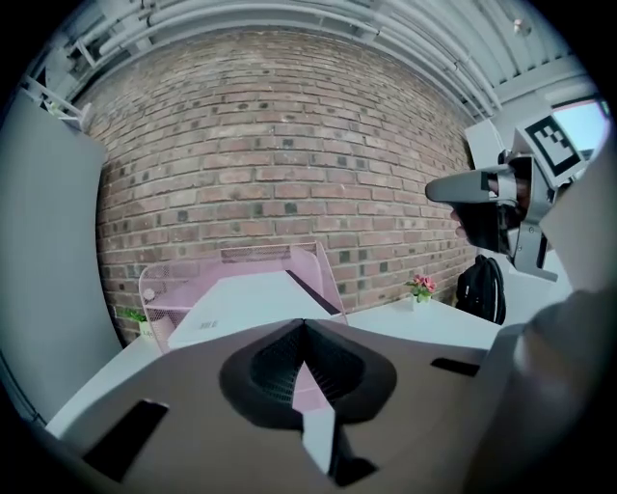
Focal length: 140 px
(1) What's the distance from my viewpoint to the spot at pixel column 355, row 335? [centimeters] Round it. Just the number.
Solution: 8
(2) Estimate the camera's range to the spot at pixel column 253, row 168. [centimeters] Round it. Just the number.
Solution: 43
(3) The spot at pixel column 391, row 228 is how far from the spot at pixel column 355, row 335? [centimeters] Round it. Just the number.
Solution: 59
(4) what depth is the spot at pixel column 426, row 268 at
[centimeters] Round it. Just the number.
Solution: 62
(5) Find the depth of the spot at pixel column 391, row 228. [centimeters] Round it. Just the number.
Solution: 55
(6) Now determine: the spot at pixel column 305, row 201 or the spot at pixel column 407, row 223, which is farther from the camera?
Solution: spot at pixel column 407, row 223
